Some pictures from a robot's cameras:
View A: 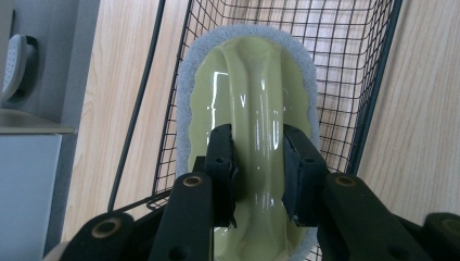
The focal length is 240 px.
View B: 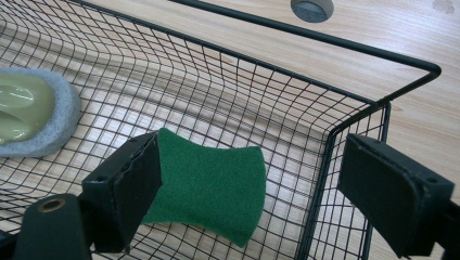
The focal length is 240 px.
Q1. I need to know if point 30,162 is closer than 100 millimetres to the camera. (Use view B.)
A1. nope

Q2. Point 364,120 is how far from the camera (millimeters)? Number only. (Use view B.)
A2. 227

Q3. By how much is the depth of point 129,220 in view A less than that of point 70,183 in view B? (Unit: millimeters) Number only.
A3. 139

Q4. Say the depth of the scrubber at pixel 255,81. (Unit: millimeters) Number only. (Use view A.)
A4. 92

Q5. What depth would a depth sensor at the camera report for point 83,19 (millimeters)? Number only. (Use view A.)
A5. 1253

